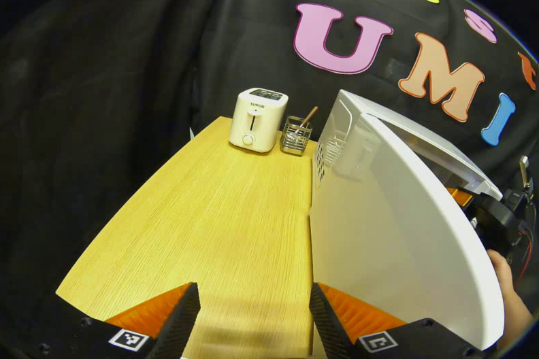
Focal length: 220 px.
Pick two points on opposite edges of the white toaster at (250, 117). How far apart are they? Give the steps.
Physical size ≈ 12.0 cm
Edge pixels: (233, 112), (279, 125)
Size in pixels = √((279 - 233)² + (125 - 112)²) = 48 px
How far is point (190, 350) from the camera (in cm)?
18.0
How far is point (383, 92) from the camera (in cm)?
56.7
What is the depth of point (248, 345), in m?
0.203
